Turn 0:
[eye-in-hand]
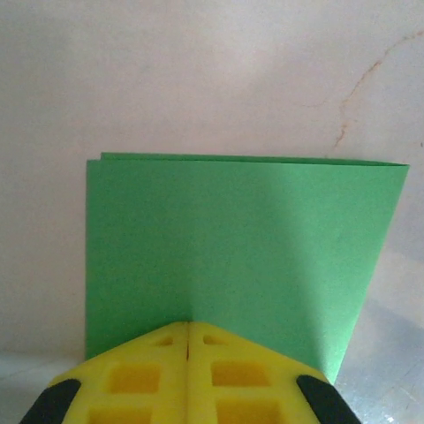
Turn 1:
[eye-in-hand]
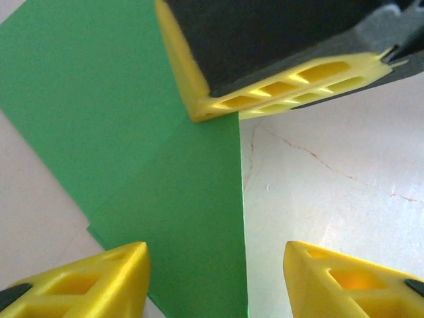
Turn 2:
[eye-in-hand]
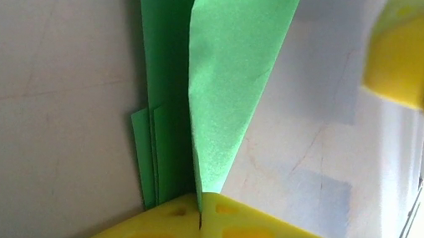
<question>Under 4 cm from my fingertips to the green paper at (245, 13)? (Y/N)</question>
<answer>N</answer>
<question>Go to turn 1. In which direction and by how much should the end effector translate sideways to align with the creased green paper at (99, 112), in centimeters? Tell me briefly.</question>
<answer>5.8 cm left.</answer>
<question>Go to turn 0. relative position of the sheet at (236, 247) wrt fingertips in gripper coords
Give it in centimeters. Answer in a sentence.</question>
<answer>The sheet at (236, 247) is 1.2 cm right, 2.5 cm up and 0.7 cm forward.</answer>
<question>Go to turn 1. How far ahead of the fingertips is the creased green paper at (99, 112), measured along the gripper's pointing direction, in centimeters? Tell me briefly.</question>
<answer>5.6 cm from the fingertips.</answer>
